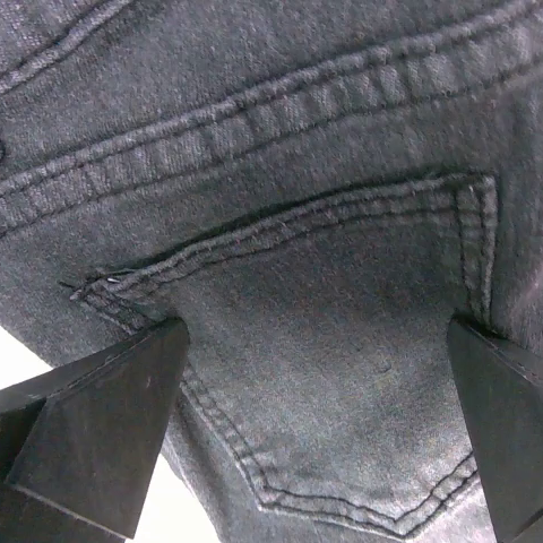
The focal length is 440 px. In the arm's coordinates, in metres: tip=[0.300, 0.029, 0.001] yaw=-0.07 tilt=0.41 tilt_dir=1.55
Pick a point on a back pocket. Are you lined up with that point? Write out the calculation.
Back pocket: at (317, 306)
Where the gripper would land: (317, 326)
Gap right in the image ≈ 0.001 m
Gap up in the image ≈ 0.013 m
Image right, in the arm's axes = (cos(yaw), sin(yaw)) = (cos(-0.07), sin(-0.07)) = (0.998, -0.070)
Image up, in the arm's axes = (-sin(yaw), cos(yaw)) = (0.070, 0.998)
Move = gap right × image right + gap up × image up = 0.001 × (0.998, -0.070) + 0.013 × (0.070, 0.998) = (0.002, 0.013) m
New position = tip + move = (0.300, 0.029) + (0.002, 0.013) = (0.302, 0.042) m
Length of the move = √(0.002² + 0.013²) = 0.013 m
Lined up (within 0.02 m)? 0.013 < 0.02, so yes
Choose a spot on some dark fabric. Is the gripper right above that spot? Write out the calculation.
Dark fabric: at (312, 180)
Where the gripper would land: (317, 326)
Gap right in the image ≈ 0.001 m
Gap up in the image ≈ 0.052 m
Image right, in the arm's axes = (cos(yaw), sin(yaw)) = (cos(-0.07), sin(-0.07)) = (0.998, -0.070)
Image up, in the arm's axes = (-sin(yaw), cos(yaw)) = (0.070, 0.998)
Move = gap right × image right + gap up × image up = 0.001 × (0.998, -0.070) + 0.052 × (0.070, 0.998) = (0.005, 0.052) m
New position = tip + move = (0.300, 0.029) + (0.005, 0.052) = (0.305, 0.081) m
Length of the move = √(0.005² + 0.052²) = 0.052 m
Lined up (within 0.02 m)? 0.052 ≥ 0.02, so no
